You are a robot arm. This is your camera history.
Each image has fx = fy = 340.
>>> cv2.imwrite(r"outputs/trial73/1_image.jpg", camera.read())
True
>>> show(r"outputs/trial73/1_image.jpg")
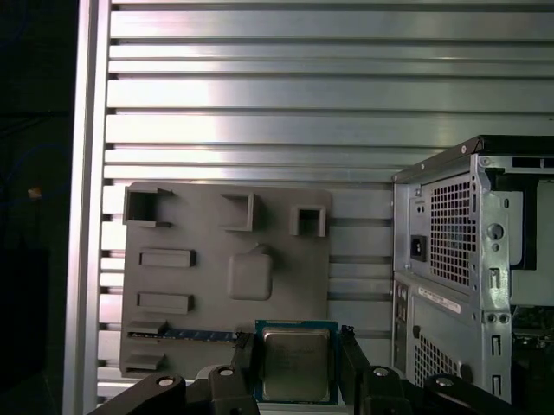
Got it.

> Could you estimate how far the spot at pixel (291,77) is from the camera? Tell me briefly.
Depth: 37.6 centimetres.
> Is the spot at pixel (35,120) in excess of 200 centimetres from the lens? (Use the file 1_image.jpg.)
Nope
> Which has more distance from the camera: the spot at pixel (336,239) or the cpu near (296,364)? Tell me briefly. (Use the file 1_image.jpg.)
The spot at pixel (336,239) is the farther one.
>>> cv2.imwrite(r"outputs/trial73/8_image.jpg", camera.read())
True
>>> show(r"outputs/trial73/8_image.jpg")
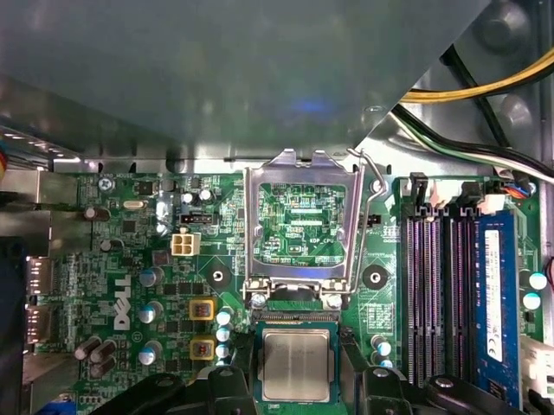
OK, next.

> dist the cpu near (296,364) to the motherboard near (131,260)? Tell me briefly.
Estimated: 9.2 centimetres.
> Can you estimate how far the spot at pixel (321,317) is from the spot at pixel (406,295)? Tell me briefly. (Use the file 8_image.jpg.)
It's about 4.2 centimetres.
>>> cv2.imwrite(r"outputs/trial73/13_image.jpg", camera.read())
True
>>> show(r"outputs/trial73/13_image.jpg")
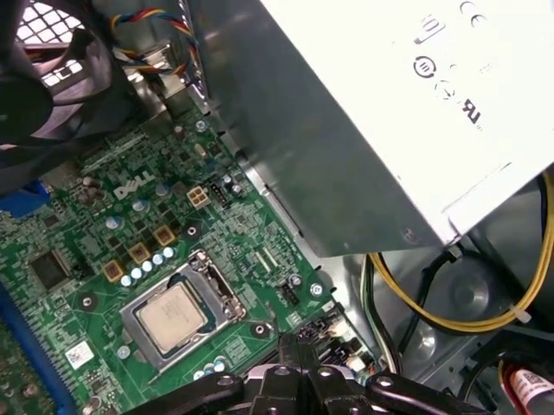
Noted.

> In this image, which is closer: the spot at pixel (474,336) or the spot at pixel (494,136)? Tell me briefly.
Pretty sure it's the spot at pixel (494,136).
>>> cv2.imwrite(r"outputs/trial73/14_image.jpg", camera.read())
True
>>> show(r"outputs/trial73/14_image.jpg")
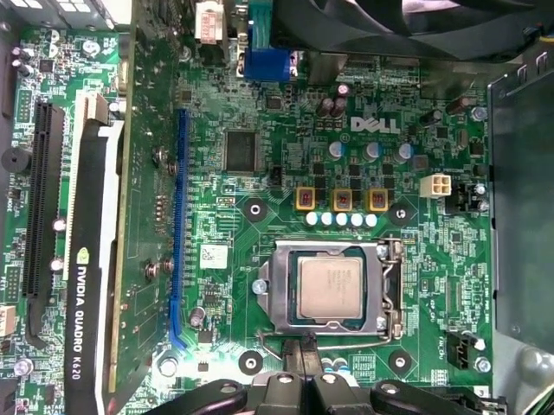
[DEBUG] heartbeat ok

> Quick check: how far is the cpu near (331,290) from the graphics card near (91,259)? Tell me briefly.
Best guess: 10.9 centimetres.
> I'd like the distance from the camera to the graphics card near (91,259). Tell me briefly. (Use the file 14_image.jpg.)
Maybe 9.7 centimetres.
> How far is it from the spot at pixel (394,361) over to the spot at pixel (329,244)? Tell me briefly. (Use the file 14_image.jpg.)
I'd say 6.9 centimetres.
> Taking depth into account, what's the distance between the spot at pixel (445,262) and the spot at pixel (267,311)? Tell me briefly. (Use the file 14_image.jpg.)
Best guess: 9.6 centimetres.
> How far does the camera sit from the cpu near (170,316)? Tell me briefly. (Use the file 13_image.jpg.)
Close to 20.5 centimetres.
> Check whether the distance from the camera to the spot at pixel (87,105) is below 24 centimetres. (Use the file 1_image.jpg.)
Nope
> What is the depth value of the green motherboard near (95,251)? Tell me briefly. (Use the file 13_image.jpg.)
It's about 21.3 centimetres away.
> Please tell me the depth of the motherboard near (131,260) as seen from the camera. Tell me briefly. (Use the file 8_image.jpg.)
16.6 centimetres or so.
